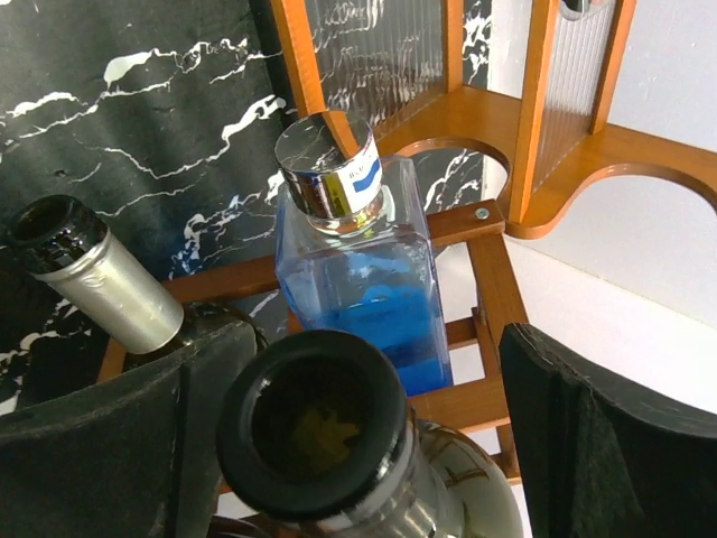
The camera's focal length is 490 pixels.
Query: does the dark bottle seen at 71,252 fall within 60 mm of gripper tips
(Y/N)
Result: N
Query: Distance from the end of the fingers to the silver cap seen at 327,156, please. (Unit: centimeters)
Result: roughly 5.9 cm
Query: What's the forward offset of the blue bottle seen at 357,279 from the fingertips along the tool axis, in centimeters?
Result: roughly 3.5 cm
